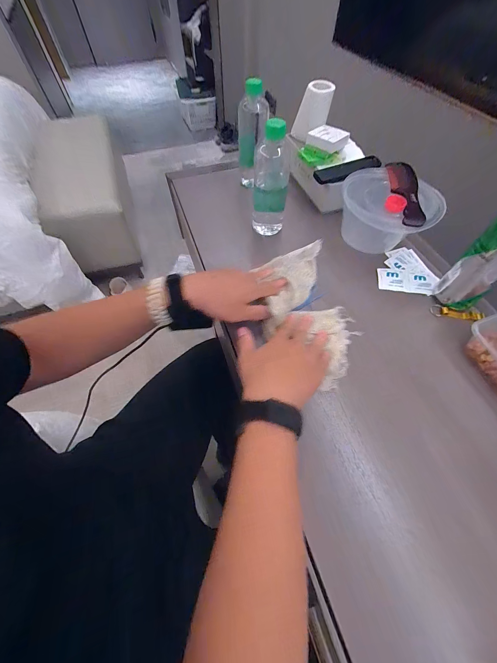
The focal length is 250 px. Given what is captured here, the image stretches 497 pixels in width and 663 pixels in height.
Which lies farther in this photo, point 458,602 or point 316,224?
point 316,224

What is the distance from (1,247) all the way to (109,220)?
76.6 cm

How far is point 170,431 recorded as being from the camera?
0.594 meters

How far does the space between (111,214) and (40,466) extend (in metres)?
1.448

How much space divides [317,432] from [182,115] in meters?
2.854

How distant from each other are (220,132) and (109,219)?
1543 mm

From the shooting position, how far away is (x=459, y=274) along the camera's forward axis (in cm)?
41.2

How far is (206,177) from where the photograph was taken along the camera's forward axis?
0.672 m

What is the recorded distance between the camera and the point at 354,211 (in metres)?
0.455

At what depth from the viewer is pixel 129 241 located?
1660mm

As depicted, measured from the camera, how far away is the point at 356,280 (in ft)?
1.548

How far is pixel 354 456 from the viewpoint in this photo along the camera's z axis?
324 mm

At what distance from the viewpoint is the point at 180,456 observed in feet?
1.914

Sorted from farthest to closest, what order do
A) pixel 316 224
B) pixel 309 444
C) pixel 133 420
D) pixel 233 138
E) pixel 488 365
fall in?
pixel 233 138 → pixel 316 224 → pixel 133 420 → pixel 488 365 → pixel 309 444

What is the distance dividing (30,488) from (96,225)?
4.954 ft

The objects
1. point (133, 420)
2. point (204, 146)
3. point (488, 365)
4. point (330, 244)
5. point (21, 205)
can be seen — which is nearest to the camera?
point (488, 365)

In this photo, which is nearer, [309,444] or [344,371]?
[309,444]

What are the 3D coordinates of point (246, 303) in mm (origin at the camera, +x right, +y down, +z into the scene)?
(-2, -42, 380)

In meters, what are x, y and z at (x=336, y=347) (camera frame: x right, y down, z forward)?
(0.137, 0.024, 0.394)

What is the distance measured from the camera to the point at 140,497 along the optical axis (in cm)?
53.4

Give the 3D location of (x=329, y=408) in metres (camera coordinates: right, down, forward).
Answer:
(0.112, 0.107, 0.350)

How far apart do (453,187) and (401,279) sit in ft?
3.095

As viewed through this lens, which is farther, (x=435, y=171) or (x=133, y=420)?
(x=435, y=171)
